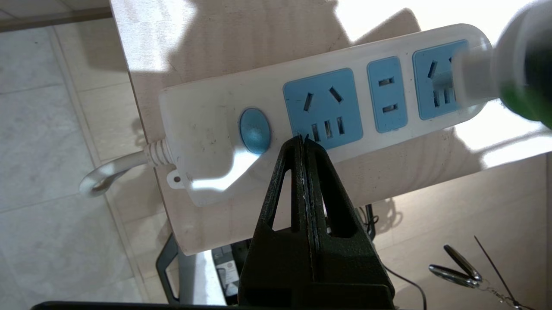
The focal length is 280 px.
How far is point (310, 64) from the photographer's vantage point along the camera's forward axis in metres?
0.12

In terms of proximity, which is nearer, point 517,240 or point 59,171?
point 59,171

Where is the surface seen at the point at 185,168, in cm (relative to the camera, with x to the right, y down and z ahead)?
(-3.9, 0.5, 12.0)

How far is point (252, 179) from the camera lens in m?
0.13

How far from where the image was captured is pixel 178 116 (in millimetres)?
115

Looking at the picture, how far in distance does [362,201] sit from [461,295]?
5.160 feet

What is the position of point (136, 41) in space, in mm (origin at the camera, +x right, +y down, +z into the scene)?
(-66, -55, 132)

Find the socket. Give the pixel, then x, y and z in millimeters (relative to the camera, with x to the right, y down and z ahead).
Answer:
(437,88), at (79, -34, 136)

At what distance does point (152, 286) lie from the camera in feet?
3.02

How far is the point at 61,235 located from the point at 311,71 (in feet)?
3.29

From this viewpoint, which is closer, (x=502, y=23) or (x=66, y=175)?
(x=502, y=23)

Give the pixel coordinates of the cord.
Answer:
(116, 170)

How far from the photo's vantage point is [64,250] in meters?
0.84

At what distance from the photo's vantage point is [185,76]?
0.14 meters

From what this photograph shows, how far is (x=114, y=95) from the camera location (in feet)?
2.63

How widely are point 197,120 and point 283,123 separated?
0.120 ft

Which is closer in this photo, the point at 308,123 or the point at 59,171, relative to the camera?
the point at 308,123

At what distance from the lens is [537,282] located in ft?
4.74

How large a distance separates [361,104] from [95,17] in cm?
89.1

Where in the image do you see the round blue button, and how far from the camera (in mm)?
(255,131), 119 mm
